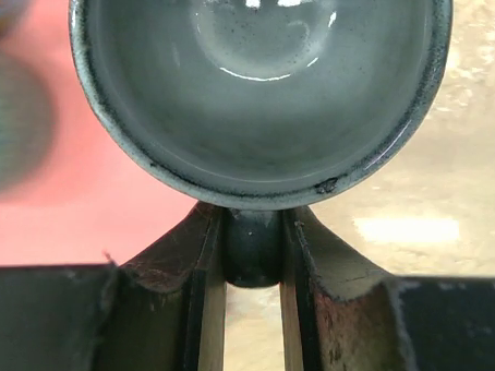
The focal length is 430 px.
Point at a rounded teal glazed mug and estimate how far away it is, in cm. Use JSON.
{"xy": [261, 18], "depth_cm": 12.0}
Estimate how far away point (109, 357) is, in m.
0.038
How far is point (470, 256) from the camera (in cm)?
27.9
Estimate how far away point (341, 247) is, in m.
0.091
